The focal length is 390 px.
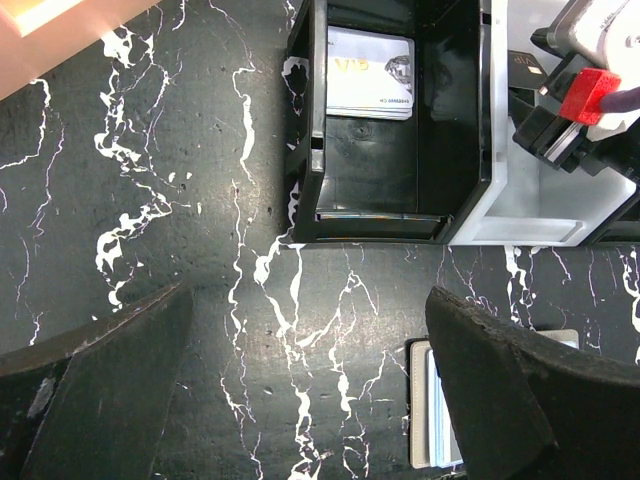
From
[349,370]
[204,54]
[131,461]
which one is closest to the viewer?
[131,461]

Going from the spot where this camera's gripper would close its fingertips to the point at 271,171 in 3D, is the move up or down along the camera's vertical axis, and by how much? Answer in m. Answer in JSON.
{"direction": "up", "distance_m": 0.072}

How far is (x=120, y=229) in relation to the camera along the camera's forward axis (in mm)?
269

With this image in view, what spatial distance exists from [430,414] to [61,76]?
365mm

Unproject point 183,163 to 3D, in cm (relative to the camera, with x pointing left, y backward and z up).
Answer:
(9.2, -27.9, 5.6)

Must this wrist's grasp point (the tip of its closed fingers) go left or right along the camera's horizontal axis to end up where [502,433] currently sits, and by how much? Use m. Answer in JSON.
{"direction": "right", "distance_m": 0.045}

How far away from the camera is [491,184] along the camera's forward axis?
25.1 cm

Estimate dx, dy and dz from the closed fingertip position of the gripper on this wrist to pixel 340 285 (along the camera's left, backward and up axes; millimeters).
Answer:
(-23, -157, -14)

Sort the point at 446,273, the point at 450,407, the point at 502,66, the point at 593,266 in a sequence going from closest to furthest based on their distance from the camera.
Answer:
the point at 450,407 → the point at 502,66 → the point at 446,273 → the point at 593,266

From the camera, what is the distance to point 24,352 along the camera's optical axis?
82mm

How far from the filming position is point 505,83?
252 millimetres

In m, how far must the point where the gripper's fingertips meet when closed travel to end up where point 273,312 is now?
0.151

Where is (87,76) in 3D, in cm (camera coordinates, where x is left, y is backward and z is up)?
(15.4, -26.4, 11.3)

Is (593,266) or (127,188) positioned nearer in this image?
(127,188)

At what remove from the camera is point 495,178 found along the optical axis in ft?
0.820

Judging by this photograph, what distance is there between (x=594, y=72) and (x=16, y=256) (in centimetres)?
32.5

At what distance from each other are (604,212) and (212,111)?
306mm

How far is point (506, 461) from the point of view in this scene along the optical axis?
8.7cm

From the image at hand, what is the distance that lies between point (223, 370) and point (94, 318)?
95 mm

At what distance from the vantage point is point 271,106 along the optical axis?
294mm

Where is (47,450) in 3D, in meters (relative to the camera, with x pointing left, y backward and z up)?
(0.047, -0.069, -0.037)

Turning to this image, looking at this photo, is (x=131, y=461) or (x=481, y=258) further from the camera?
(x=481, y=258)

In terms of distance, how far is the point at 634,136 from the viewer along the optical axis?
19.7 centimetres

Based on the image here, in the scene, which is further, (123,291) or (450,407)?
(123,291)

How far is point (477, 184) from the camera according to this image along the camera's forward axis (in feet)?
0.828

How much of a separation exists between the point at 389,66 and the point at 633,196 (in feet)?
0.673

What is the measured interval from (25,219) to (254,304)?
0.162 meters
